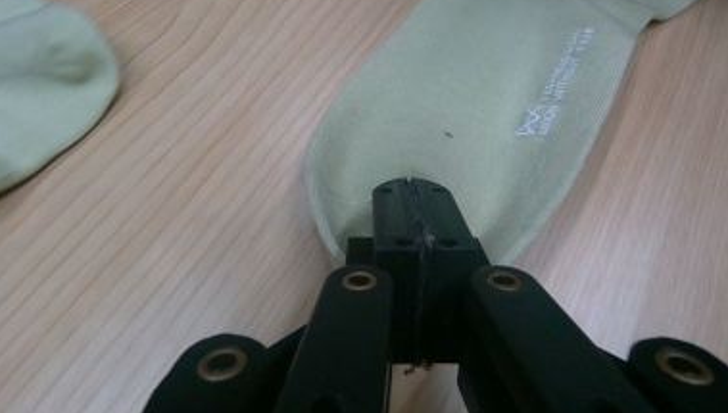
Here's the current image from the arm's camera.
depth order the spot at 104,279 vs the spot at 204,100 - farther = the spot at 204,100
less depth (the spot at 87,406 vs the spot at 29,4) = the spot at 87,406
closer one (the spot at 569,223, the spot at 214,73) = the spot at 569,223
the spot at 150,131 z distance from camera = 0.13 m
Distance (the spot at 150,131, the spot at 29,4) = 0.07 m
